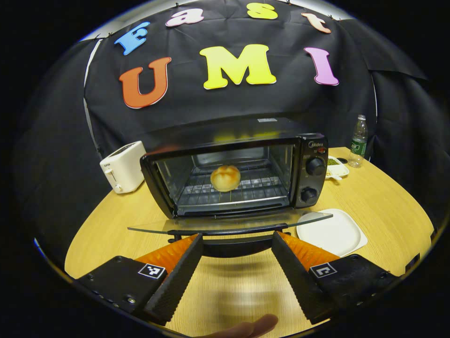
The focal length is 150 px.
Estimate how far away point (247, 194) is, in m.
0.320
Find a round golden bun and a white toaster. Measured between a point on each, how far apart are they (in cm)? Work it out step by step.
Round golden bun: at (225, 178), depth ≈ 31.1 cm
White toaster: at (123, 166), depth ≈ 38.7 cm
Offset across the image ≈ 35.6 cm
Depth offset = 38.7 - 31.1 = 7.6 cm
Distance = sqrt(offset across the image^2 + depth offset^2) = sqrt(35.6^2 + 7.6^2) = 36.4 cm
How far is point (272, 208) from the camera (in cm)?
29.0
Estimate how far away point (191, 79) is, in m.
0.508
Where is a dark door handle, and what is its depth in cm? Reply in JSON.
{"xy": [234, 247], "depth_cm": 13.3}
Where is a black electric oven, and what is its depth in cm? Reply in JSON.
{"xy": [311, 169], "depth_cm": 22.4}
